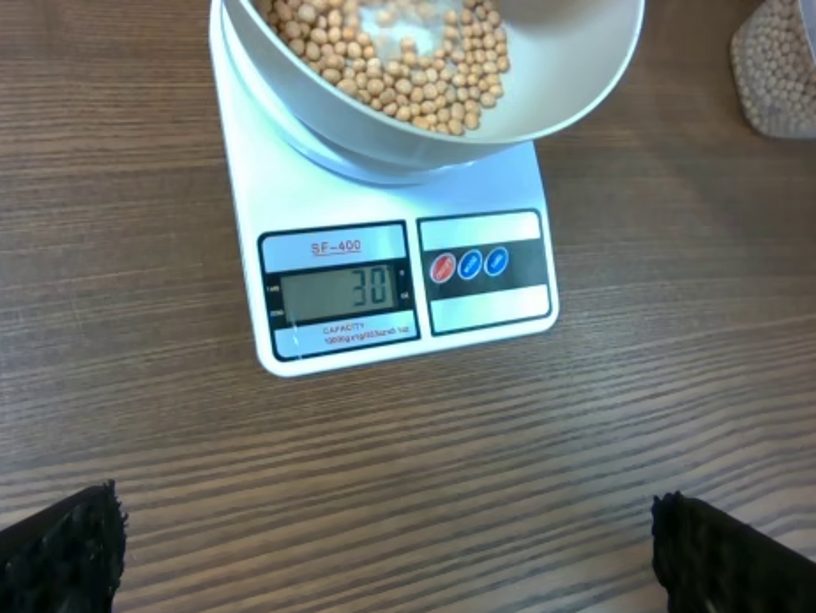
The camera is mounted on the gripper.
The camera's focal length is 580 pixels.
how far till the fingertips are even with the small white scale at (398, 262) 0.176 metres
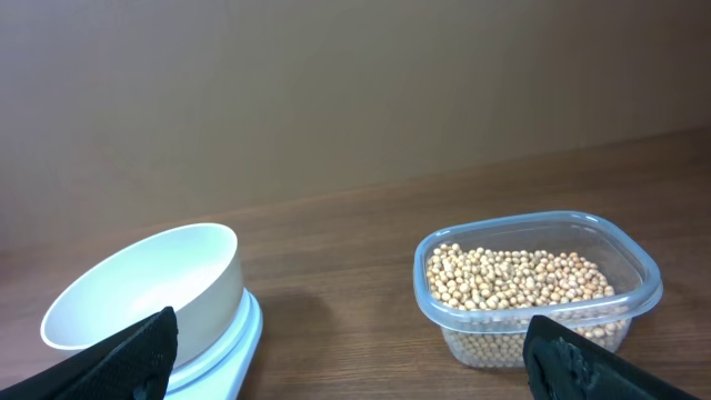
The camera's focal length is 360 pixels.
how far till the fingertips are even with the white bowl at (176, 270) 0.255 metres
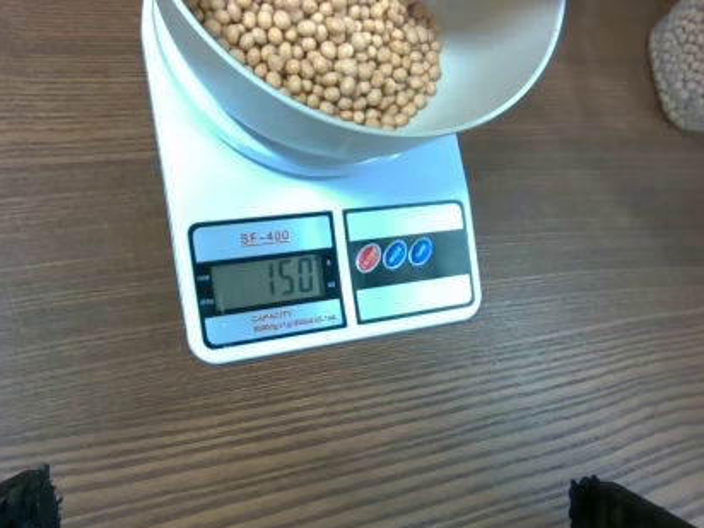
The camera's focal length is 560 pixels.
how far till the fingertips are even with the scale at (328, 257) 0.176 metres
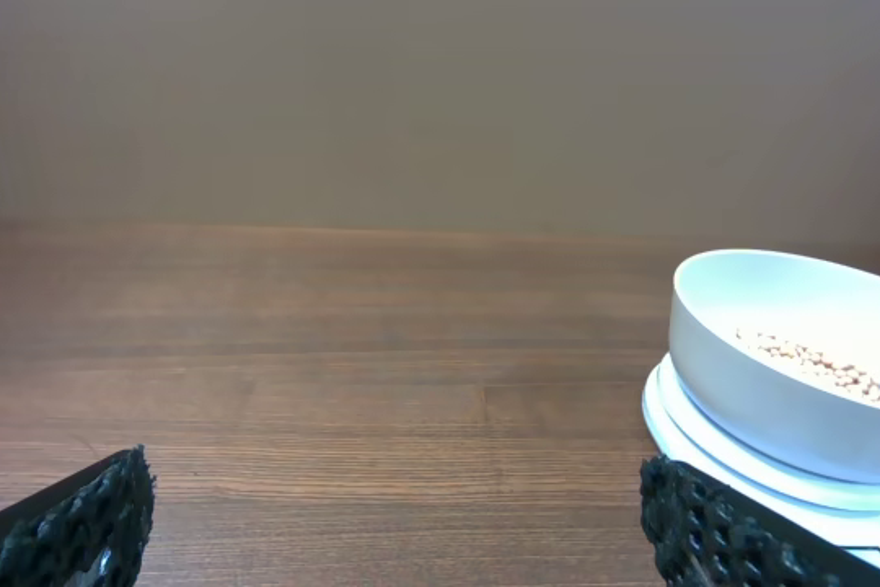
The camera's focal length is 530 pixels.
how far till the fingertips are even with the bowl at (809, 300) 0.249 metres
